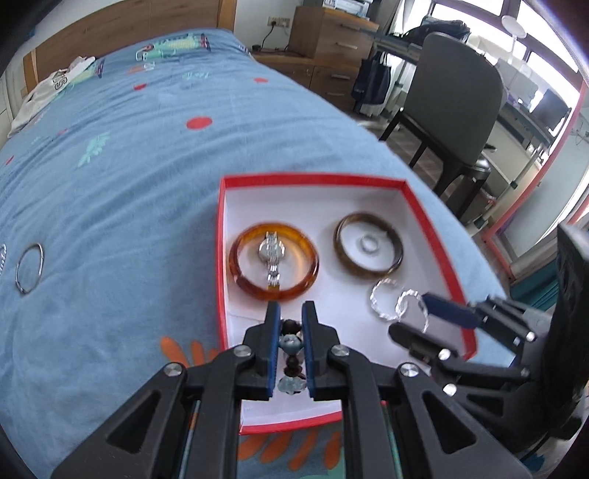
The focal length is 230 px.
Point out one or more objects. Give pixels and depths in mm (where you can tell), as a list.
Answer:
- blanket (122, 177): 220 mm
- plain silver ring (30, 268)
- watch (271, 255): 194 mm

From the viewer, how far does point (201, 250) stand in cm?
19.1

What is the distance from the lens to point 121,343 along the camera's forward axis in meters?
0.131

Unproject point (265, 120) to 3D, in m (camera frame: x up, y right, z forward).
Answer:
(0.208, -0.043, 0.326)

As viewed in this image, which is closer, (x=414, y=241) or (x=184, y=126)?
(x=414, y=241)

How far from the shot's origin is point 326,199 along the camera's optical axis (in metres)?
0.238

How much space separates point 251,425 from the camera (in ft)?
0.350

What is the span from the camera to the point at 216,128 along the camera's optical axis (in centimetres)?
29.9

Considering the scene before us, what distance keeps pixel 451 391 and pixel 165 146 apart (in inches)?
15.25

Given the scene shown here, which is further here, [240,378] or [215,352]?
[215,352]

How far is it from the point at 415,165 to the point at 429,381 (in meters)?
1.575

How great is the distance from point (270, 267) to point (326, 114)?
35.7 cm

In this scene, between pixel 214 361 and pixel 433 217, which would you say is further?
pixel 433 217

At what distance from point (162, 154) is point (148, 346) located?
24.1cm

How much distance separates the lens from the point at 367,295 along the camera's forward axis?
0.635 ft

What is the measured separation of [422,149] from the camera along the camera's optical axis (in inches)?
44.30

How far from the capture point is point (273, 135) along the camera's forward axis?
30.0 centimetres

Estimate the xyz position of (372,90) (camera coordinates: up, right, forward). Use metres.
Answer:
(1.063, 0.546, 1.182)
